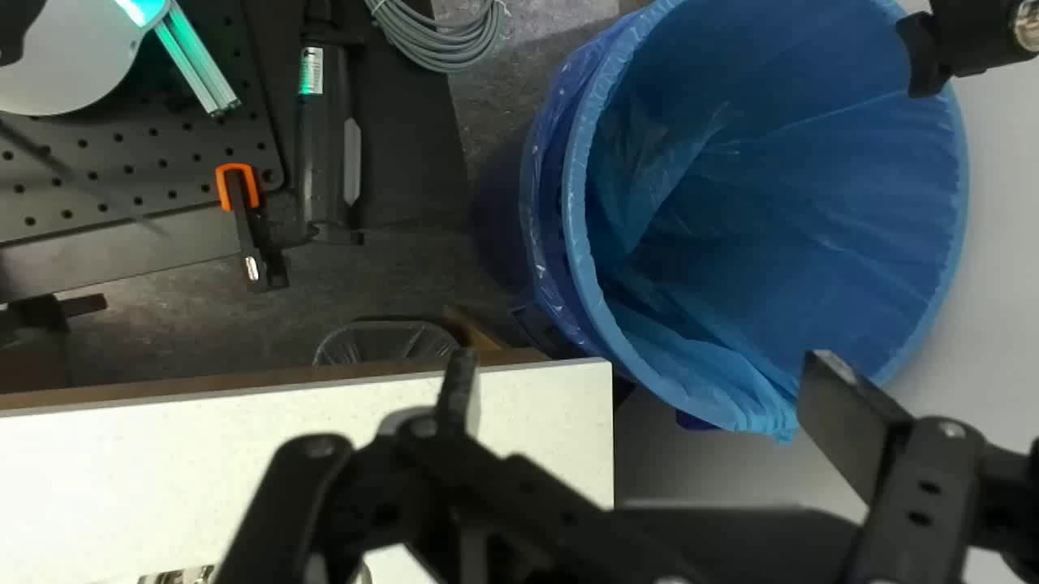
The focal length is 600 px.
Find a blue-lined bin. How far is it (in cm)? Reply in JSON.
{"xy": [780, 178], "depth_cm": 102.1}
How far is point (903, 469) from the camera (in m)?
0.10
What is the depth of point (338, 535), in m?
0.10
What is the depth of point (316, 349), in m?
1.45
